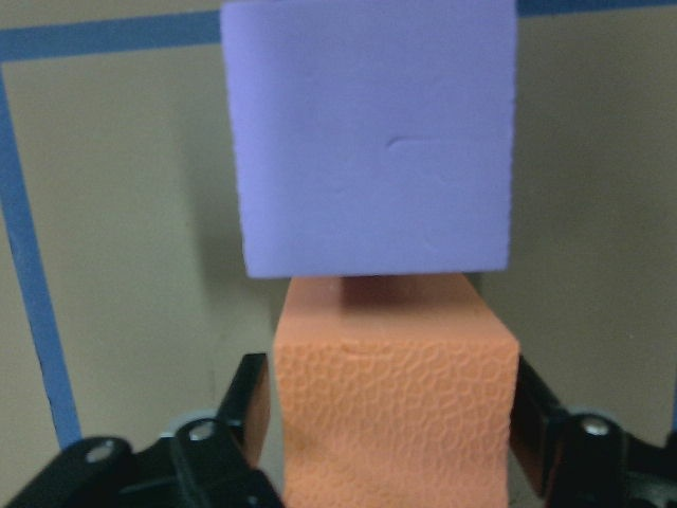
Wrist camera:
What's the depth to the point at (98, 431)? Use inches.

7.1

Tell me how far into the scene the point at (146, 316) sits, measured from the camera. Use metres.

0.173

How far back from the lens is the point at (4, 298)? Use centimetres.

17.5

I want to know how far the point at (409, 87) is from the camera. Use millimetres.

99

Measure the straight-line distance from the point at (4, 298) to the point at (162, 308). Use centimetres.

5.7

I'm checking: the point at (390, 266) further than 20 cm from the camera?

no

